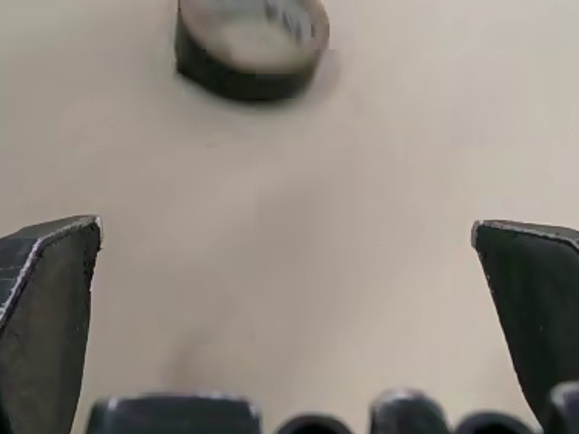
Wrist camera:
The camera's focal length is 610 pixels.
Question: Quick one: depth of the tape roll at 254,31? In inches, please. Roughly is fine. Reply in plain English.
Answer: 8 in or so.

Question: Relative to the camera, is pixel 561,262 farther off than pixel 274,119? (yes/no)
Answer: No

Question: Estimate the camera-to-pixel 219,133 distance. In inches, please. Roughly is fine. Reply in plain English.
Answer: 7 in or so.

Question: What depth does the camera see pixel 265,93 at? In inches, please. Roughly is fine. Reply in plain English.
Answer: 8 in, roughly.

